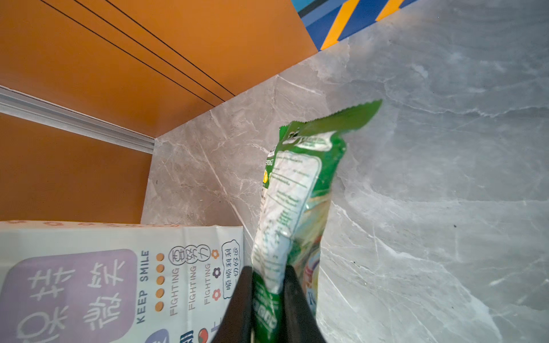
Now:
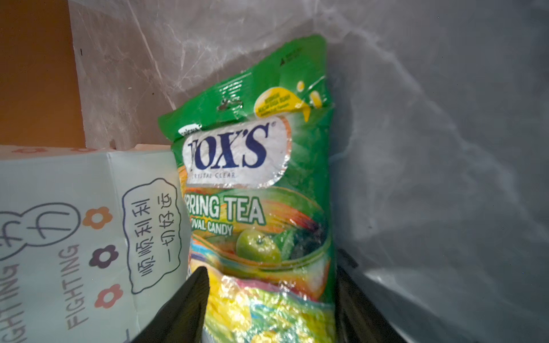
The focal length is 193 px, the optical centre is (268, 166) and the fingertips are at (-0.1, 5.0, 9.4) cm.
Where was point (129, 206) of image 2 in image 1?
[224, 251]
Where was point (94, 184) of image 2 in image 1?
[213, 239]
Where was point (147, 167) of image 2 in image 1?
[229, 234]
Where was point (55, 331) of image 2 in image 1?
[200, 303]
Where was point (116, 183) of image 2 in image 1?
[219, 239]
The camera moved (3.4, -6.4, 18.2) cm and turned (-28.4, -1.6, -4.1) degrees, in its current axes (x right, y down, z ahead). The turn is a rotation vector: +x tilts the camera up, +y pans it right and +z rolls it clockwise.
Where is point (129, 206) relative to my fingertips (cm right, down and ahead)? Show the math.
Same point in image 1: (224, 251)
Lens distortion: small
With the camera's turn undone = (224, 251) rotated by (28.4, 1.6, 4.1) degrees = (231, 147)
Disparity in x = 231 − 129 = 102 px
Pixels from centre = 231 − 268 = -37 px
Depth = (focal length × move right − pixels from centre × move ahead) ÷ disparity = (193 × 3.4 − (-37) × 18.2) ÷ 102 = (656.2 − (-673.4)) ÷ 102 = 1329.6 ÷ 102 = 13.0 cm
Right of the camera = (x − centre x) × depth ÷ focal length = (129 − 268) × 13.0 ÷ 193 = -9.4 cm
Down from the camera = (y − centre y) × depth ÷ focal length = (206 − 166) × 13.0 ÷ 193 = 2.7 cm
Offset = (right, down, depth) − fingertips = (-9.4, 2.7, 13.0) − (-0.1, 5.0, 9.4) = (-9.3, -2.3, 3.6) cm
Would closing now pinch that exact spot? no
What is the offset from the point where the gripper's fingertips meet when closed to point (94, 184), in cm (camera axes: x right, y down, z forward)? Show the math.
Same point in image 1: (213, 239)
Lens distortion: small
With the camera's turn undone = (213, 239) rotated by (28.4, 1.6, 4.1) degrees = (220, 136)
Disparity in x = 220 − 94 = 126 px
Pixels from centre = 220 − 268 = -48 px
Depth = (focal length × move right − pixels from centre × move ahead) ÷ disparity = (193 × 3.4 − (-48) × 18.2) ÷ 126 = (656.2 − (-873.6)) ÷ 126 = 1529.8 ÷ 126 = 12.1 cm
Right of the camera = (x − centre x) × depth ÷ focal length = (94 − 268) × 12.1 ÷ 193 = -10.9 cm
Down from the camera = (y − centre y) × depth ÷ focal length = (184 − 166) × 12.1 ÷ 193 = 1.1 cm
Offset = (right, down, depth) − fingertips = (-10.9, 1.1, 12.1) − (-0.1, 5.0, 9.4) = (-10.8, -3.9, 2.7) cm
Would closing now pinch that exact spot? no
